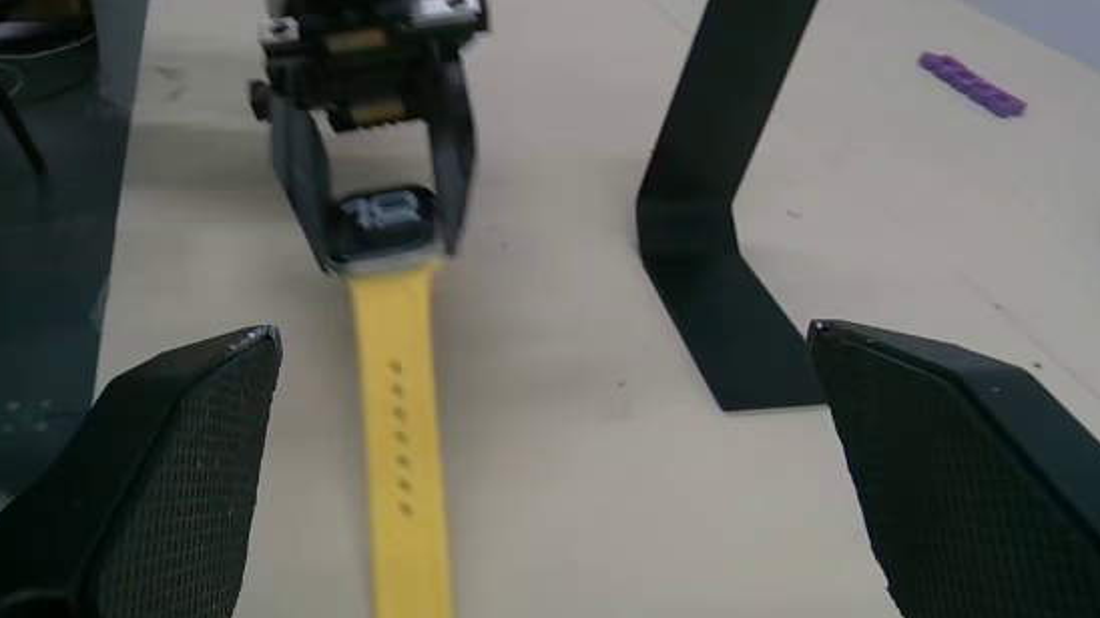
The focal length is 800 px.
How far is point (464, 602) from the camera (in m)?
0.225
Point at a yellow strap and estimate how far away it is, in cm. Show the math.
Location: (392, 301)
Edge pixels: (368, 463), (440, 460)
Apparent size = √((440 - 368)² + (463 - 460)²) = 72 px
True size ≈ 2.1 cm
Depth = focal length · true size / apparent size = 800 · 2.1 / 72 = 23.3 cm
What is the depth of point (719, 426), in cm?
29.2
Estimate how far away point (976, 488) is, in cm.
7.0
